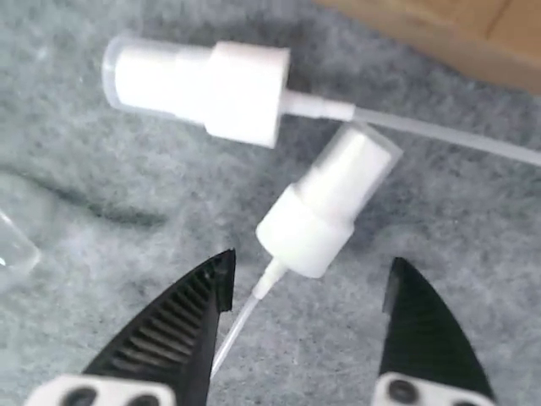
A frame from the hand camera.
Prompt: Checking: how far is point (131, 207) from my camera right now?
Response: Roughly 12.7 centimeters from the viewpoint.

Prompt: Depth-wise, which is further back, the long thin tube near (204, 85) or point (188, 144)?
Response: Probably point (188, 144).

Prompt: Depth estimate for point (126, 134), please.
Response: The depth is 11.7 centimeters.

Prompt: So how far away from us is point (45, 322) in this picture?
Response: Depth: 15.1 centimeters.

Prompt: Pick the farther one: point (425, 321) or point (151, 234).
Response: Point (151, 234), I'd say.

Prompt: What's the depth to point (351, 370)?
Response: Approximately 15.2 centimeters.

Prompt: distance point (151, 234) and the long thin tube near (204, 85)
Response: Around 6.0 centimeters, point to point.

